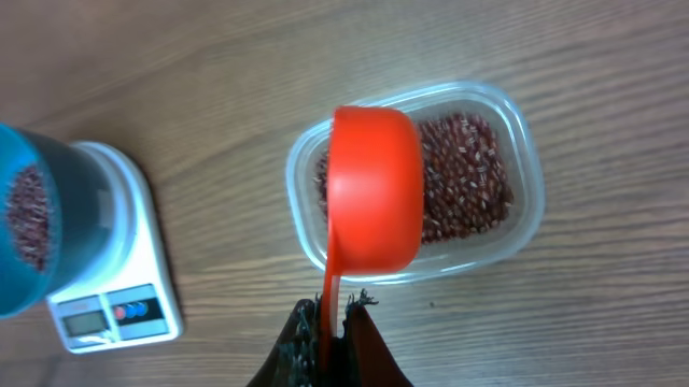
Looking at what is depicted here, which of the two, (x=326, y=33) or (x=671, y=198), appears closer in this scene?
(x=671, y=198)

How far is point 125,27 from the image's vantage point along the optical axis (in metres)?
0.368

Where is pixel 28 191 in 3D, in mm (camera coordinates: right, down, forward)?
(-312, 0, 345)

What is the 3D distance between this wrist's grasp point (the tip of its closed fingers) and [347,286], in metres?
0.224

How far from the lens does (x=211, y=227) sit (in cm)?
34.8

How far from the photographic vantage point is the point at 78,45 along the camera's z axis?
388 millimetres

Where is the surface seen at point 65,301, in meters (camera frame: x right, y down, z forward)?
(-0.303, 0.120, 0.379)

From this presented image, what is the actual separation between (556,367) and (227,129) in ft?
1.137

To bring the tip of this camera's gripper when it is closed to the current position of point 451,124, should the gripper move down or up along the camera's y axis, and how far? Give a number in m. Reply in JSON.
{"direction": "up", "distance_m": 0.083}

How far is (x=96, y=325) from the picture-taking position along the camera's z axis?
1.218 feet

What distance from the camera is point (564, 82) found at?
260 mm

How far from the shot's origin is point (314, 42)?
0.311m

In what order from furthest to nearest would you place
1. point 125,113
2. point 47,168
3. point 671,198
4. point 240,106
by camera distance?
point 125,113 → point 240,106 → point 47,168 → point 671,198

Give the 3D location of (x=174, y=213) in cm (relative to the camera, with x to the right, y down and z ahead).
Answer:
(-17.2, 2.2, 35.9)

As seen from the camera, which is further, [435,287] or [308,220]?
[435,287]

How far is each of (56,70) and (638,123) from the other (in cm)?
56.9

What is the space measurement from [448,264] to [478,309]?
0.094 metres

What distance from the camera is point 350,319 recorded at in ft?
0.261

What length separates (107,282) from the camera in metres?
0.357

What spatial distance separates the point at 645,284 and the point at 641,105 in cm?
12.9

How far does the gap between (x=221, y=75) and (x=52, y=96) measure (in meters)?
0.227

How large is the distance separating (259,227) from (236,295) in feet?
0.241

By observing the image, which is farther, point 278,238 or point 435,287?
point 278,238

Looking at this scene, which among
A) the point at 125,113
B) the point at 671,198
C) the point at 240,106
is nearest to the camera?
the point at 671,198

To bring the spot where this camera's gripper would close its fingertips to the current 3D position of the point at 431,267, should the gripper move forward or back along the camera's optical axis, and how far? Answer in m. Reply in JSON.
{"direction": "forward", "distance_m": 0.125}

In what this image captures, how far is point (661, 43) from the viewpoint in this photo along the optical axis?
243 millimetres

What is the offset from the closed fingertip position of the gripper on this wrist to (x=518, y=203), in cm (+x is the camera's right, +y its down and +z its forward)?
(11.2, -2.7, 12.6)
